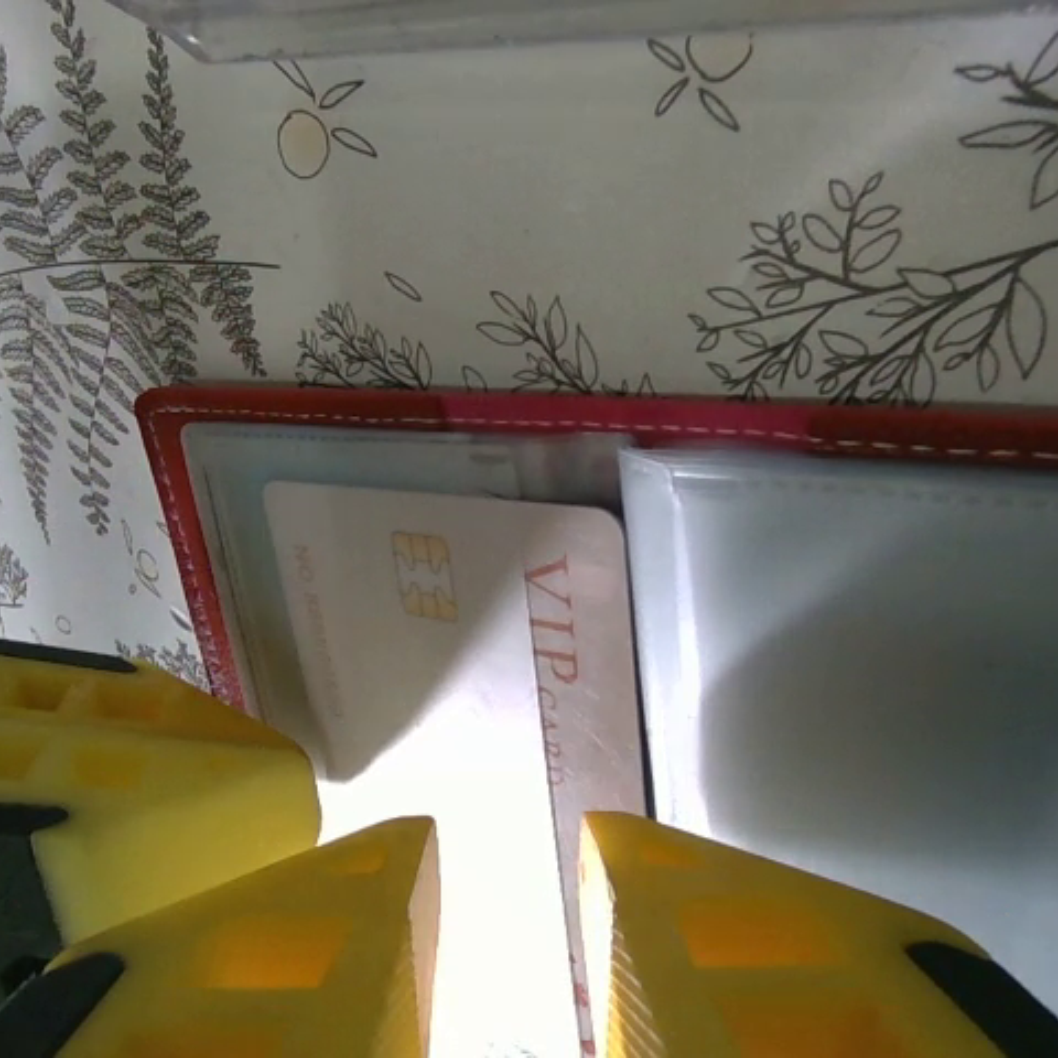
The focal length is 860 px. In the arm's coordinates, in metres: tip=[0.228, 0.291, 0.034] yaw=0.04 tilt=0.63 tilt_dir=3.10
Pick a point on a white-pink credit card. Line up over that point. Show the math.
White-pink credit card: pixel (452, 607)
Spot straight below the gripper: (595, 767)
Offset right in the picture ≈ -0.019 m
Offset up in the picture ≈ 0.018 m
Picture right, in the arm's axes = (cos(yaw), sin(yaw)) = (cos(0.04), sin(0.04)) = (0.999, 0.040)
Picture up, in the arm's axes = (-sin(yaw), cos(yaw)) = (-0.040, 0.999)
Move = offset right × picture right + offset up × picture up = -0.019 × (0.999, 0.040) + 0.018 × (-0.040, 0.999) = (-0.020, 0.017) m
Target = tip + move = (0.228, 0.291) + (-0.020, 0.017) = (0.208, 0.308) m
Distance to move = √((-0.020)² + 0.017²) = 0.026 m
Lined up before the move (within 0.02 m)? 0.026 ≥ 0.02, so no
